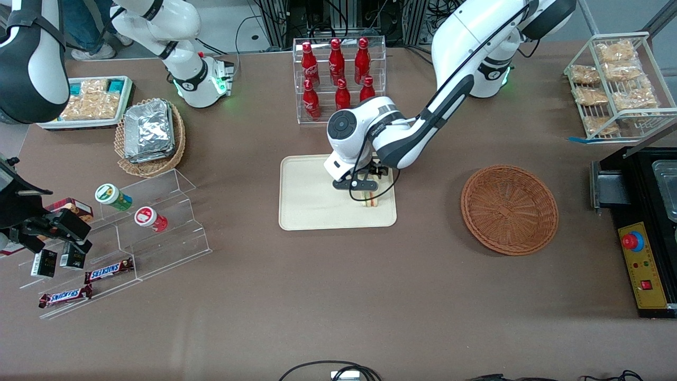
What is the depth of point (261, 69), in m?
1.363
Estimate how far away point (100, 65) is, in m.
1.403
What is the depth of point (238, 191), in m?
1.165
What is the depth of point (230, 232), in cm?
111.4
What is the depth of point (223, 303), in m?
1.029
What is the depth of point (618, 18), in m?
2.351
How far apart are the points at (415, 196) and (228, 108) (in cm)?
75.2
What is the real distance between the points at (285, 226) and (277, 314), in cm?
26.6
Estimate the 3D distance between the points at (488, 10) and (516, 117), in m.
0.705
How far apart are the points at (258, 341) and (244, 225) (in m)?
0.351
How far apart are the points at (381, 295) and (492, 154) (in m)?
0.597
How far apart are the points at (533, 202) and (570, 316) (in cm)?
33.5
